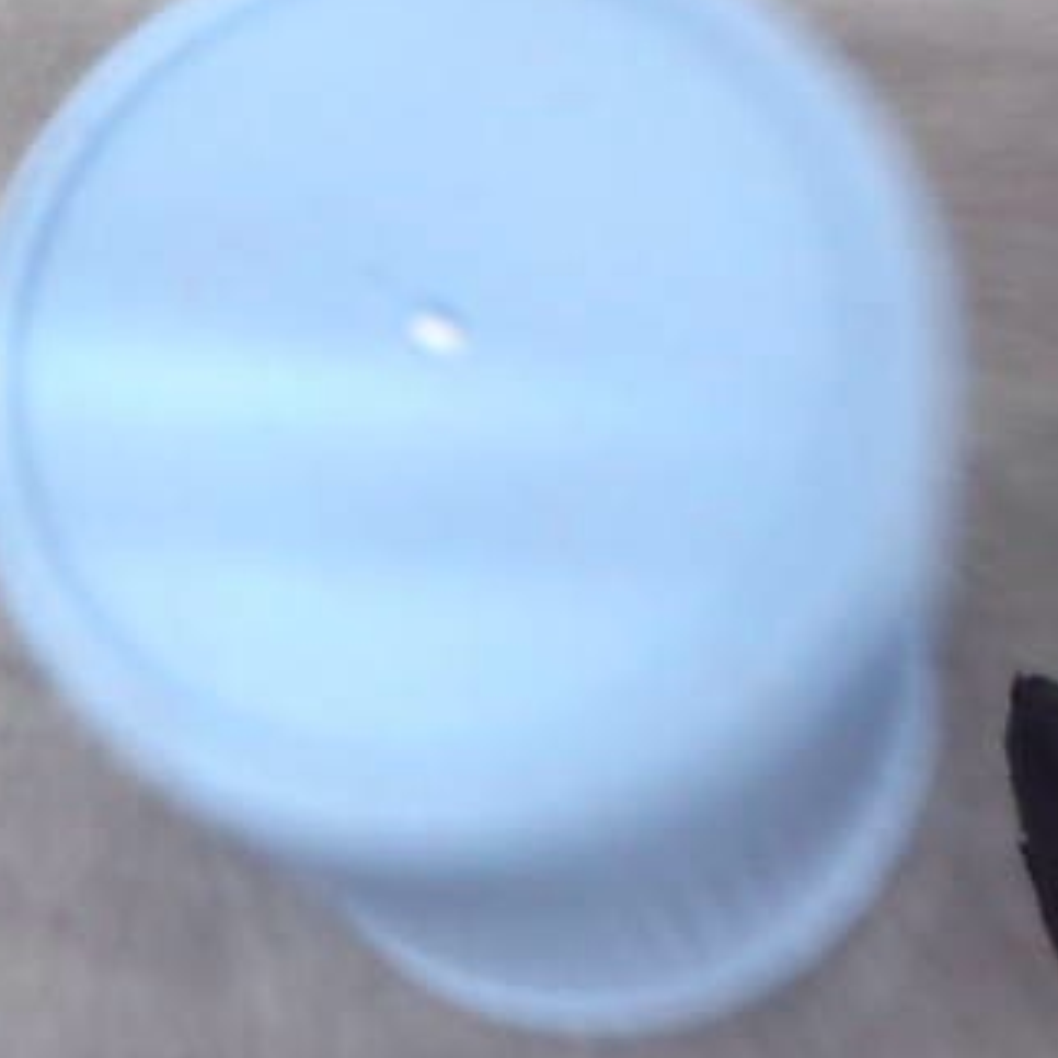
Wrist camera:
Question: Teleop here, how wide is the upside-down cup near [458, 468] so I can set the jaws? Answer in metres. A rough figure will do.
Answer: 0.06m

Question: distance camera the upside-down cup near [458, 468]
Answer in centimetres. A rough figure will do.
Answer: 8cm

